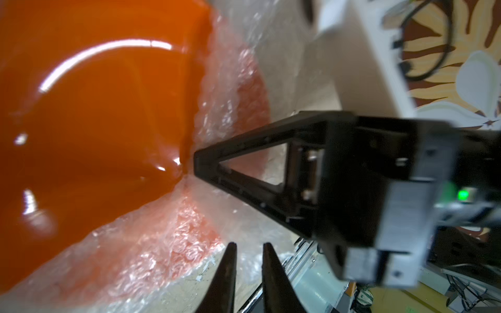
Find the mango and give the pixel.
This photo doesn't show any mango.
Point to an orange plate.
[95, 122]
